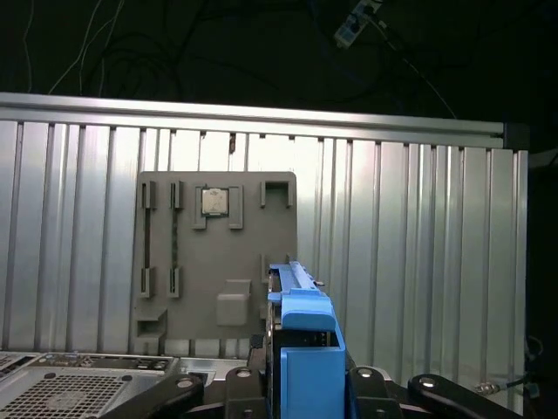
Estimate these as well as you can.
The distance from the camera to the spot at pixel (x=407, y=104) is 129.8 centimetres.
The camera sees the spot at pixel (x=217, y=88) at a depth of 125.4 centimetres.
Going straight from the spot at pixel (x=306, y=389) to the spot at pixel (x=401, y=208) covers 40.1 centimetres.
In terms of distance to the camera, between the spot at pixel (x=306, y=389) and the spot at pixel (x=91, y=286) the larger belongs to the spot at pixel (x=91, y=286).
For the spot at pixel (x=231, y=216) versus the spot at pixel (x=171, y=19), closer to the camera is the spot at pixel (x=231, y=216).
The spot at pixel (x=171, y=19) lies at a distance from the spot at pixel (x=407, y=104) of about 93.0 centimetres.
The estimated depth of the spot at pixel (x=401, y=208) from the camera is 46.9 centimetres.
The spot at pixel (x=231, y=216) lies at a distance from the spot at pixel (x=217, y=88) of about 94.8 centimetres.
